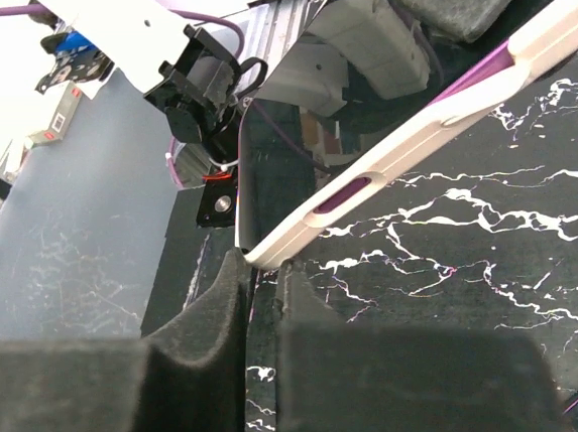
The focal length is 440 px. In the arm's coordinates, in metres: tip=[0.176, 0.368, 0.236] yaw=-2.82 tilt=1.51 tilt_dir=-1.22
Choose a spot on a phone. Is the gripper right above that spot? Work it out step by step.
Phone: at (374, 90)
Going straight down, the gripper lands at: (268, 262)
Offset right in the image ≈ 0.051 m
Offset up in the image ≈ 0.011 m
Image right, in the arm's axes = (cos(yaw), sin(yaw)) = (cos(-2.82), sin(-2.82)) = (-0.949, -0.316)
Image up, in the arm's axes = (-sin(yaw), cos(yaw)) = (0.316, -0.949)
Move = offset right × image right + offset up × image up = 0.051 × (-0.949, -0.316) + 0.011 × (0.316, -0.949) = (-0.045, -0.027) m
Target = tip + move = (0.176, 0.368) + (-0.045, -0.027) = (0.131, 0.341) m
Distance to move = √((-0.045)² + (-0.027)²) = 0.052 m
Lined up (within 0.02 m)? 0.052 ≥ 0.02, so no
